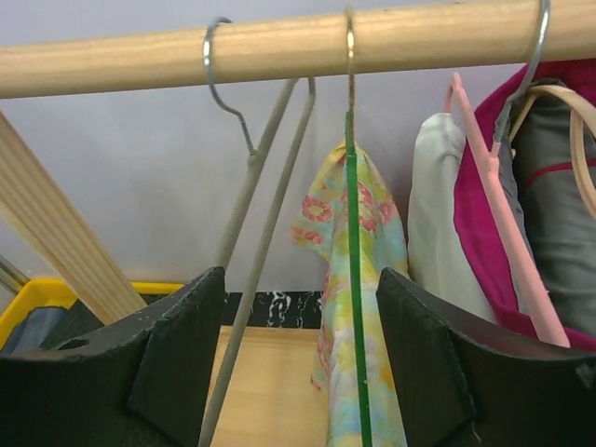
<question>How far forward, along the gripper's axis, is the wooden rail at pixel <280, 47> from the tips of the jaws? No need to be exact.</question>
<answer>0.09 m.</answer>
